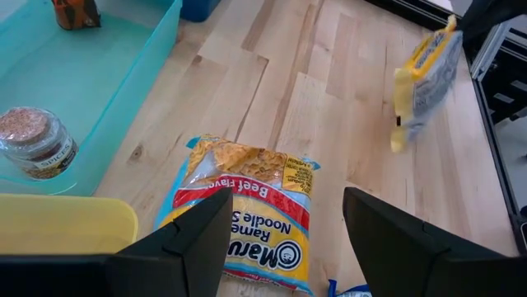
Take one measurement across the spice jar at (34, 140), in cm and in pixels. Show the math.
Actual size ~ 4.3 cm
Opposite edges: (15, 164), (55, 116)
Apparent size = sqrt((55 - 15)**2 + (164 - 116)**2) = 62 px
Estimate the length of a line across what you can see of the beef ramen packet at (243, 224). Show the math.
Actual size ~ 10.2 cm
Opposite edges: (231, 275), (262, 148)
Apparent size = sqrt((262 - 231)**2 + (275 - 148)**2) = 131 px
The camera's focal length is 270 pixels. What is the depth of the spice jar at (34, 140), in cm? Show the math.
Distance from the camera = focal length * actual size / apparent size = 270 * 4.3 / 62 = 18.7 cm
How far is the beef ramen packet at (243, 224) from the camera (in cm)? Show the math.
Distance from the camera = focal length * actual size / apparent size = 270 * 10.2 / 131 = 21.0 cm
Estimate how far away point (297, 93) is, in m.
0.352
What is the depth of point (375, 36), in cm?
47.7
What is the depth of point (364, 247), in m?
0.088
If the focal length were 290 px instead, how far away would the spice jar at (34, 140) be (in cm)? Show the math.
Distance from the camera = focal length * actual size / apparent size = 290 * 4.3 / 62 = 20.1 cm
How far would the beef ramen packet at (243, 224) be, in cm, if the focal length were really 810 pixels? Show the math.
Distance from the camera = focal length * actual size / apparent size = 810 * 10.2 / 131 = 63.1 cm
